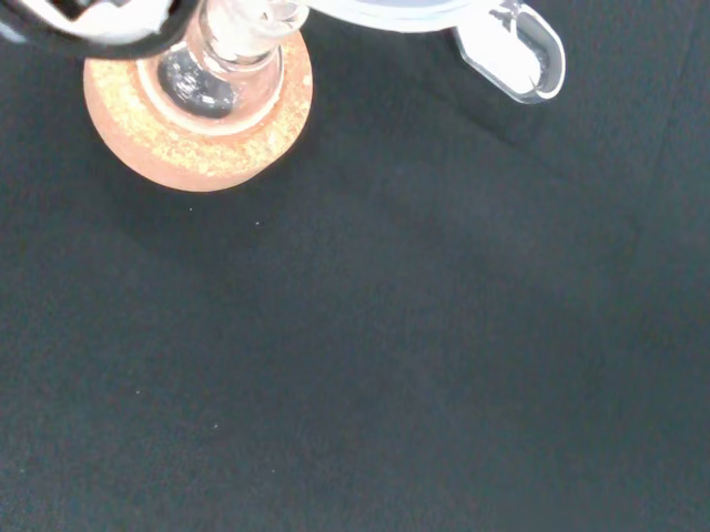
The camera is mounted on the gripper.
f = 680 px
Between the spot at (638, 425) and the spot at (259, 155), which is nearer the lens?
The spot at (259, 155).
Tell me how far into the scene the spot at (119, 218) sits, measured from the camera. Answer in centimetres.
25.2 cm.
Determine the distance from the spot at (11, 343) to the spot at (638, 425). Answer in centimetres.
29.6 cm.
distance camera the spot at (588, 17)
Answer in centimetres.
36.3 cm.
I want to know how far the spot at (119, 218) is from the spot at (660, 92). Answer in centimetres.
29.9 cm.
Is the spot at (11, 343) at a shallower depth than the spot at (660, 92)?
Yes.
